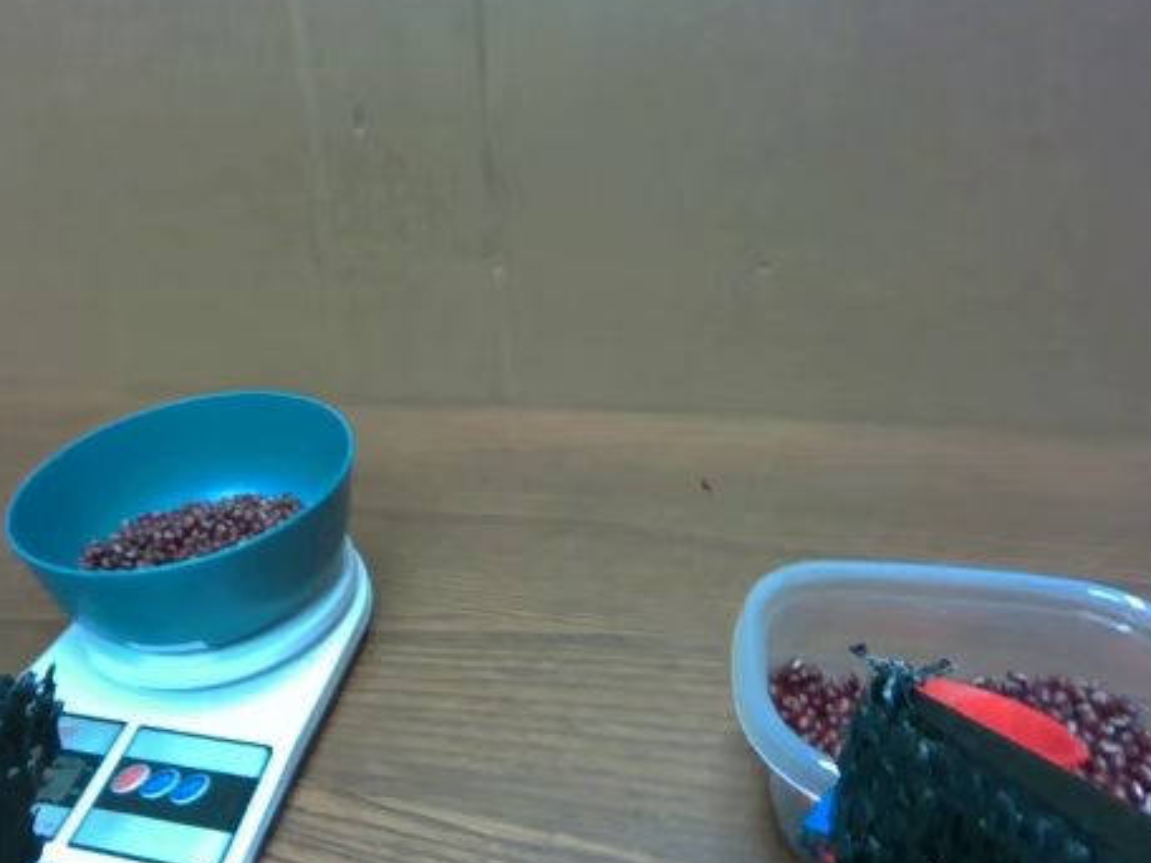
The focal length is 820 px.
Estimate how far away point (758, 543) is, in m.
0.47
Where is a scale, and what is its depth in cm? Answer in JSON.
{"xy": [190, 722], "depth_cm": 36.1}
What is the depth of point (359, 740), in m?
0.37
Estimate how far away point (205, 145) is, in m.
0.65
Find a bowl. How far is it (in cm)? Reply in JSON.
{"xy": [218, 445], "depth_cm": 47.7}
